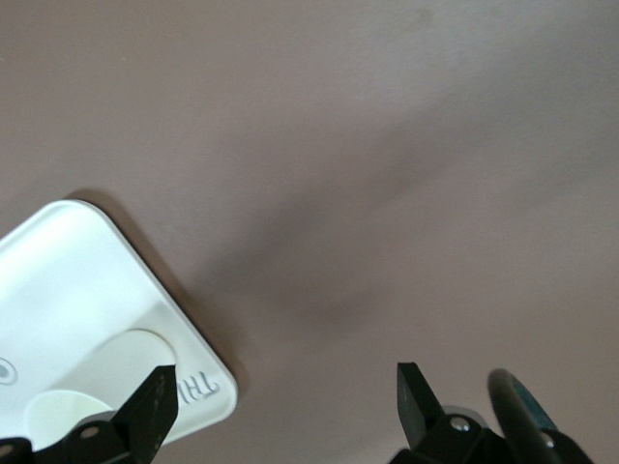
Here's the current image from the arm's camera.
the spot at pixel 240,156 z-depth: 10.1 in.
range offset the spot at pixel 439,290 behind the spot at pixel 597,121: 1.9 in.
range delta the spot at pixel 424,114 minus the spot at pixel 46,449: 5.1 in.
